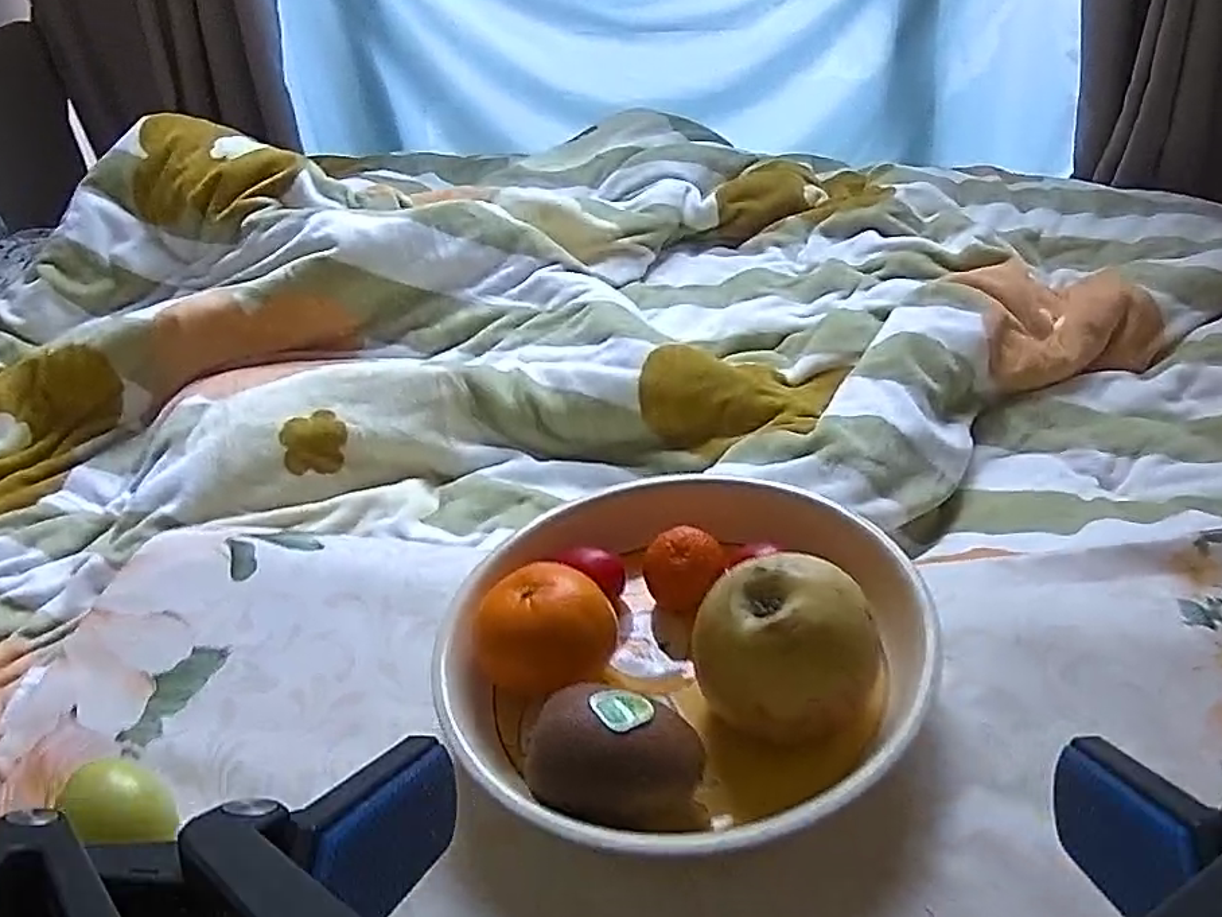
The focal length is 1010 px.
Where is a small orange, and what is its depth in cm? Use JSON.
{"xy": [543, 628], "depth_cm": 37.1}
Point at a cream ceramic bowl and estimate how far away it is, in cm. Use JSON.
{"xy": [736, 513], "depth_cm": 45.3}
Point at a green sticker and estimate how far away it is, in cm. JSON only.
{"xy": [625, 714], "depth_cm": 33.7}
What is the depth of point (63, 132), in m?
1.346
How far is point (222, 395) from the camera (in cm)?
86.4
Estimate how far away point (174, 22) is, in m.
1.244
